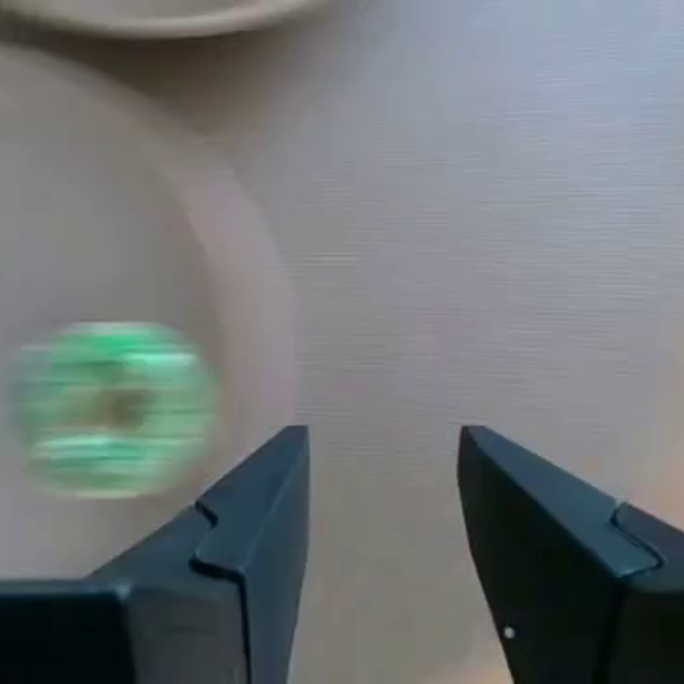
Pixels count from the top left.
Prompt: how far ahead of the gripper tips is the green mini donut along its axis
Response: The axial distance from the jaws to the green mini donut is 0.082 m.

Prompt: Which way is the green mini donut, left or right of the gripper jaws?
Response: For alignment with the green mini donut, the direction of travel is left.

